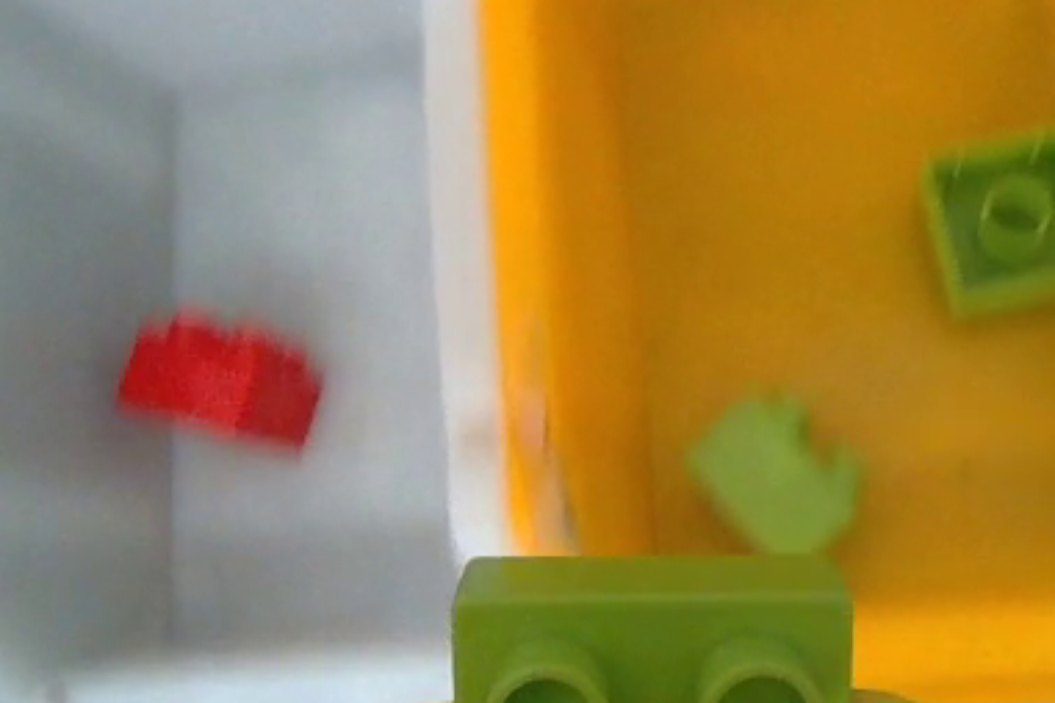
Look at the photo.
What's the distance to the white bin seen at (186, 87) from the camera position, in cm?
That's 28.2cm.

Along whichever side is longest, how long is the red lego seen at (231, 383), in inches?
Estimated 1.6in.

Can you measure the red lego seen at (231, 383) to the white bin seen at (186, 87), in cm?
They're about 9.5cm apart.

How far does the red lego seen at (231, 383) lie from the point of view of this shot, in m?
0.235m, roughly.

